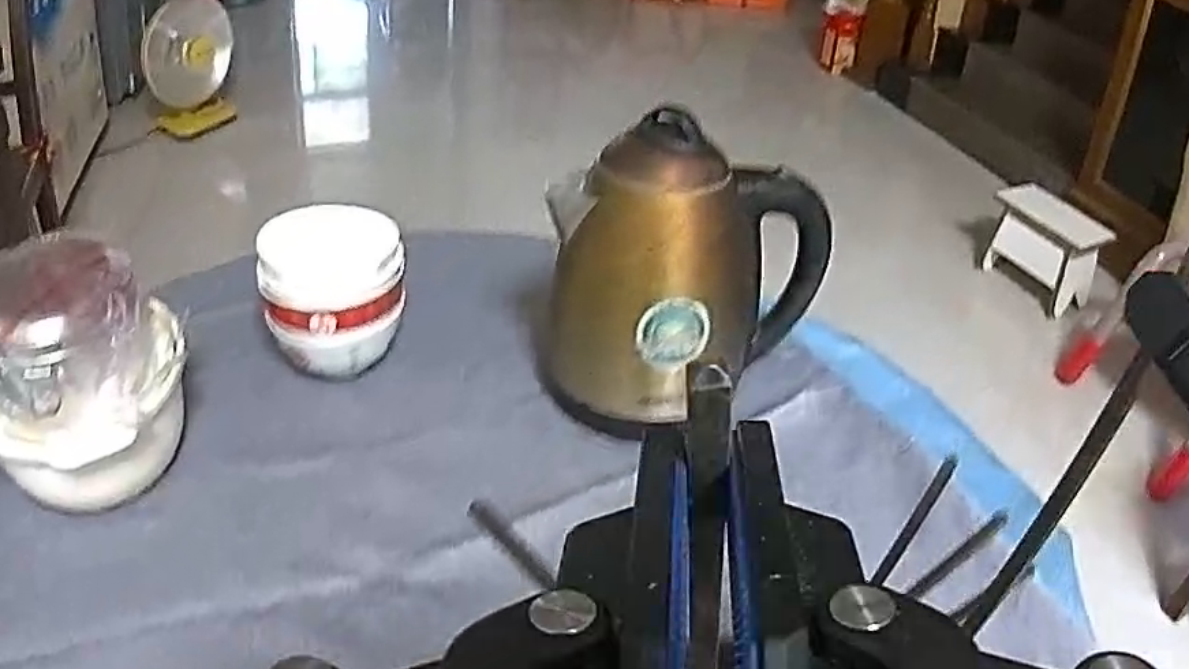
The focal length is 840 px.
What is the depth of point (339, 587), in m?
0.455
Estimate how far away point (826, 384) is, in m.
0.691
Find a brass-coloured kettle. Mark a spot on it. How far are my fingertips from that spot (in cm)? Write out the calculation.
Where the fingertips would meet: at (689, 447), depth ~ 13.1 cm
Brass-coloured kettle: at (660, 234), depth ~ 56.0 cm
Ahead = object depth - fingertip depth = 56.0 - 13.1 = 42.9 cm
Right of the fingertips ~ -2.0 cm
Down from the fingertips ~ -3.1 cm
Straight-line distance = sqrt(ahead**2 + right**2 + down**2) = sqrt(42.9**2 + (-2.0)**2 + (-3.1)**2) = 43.1 cm
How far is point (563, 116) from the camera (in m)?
2.753
